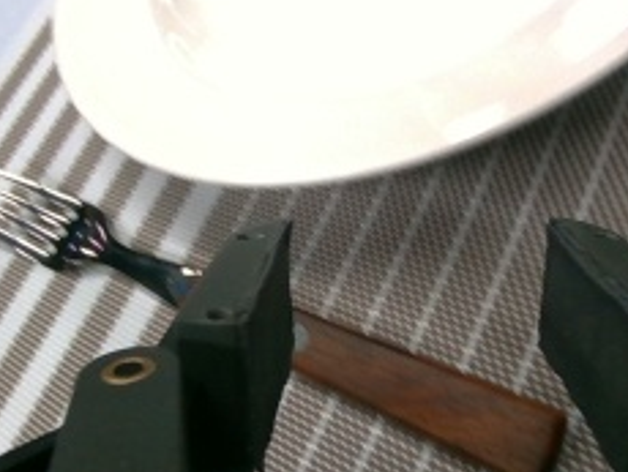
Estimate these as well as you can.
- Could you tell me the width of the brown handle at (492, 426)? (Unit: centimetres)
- 1.4cm
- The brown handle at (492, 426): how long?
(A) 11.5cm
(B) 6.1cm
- B
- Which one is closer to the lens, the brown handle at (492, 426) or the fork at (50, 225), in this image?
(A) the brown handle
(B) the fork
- A
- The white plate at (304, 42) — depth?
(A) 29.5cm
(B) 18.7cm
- B
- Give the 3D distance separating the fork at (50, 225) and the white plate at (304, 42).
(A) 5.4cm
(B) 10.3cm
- B
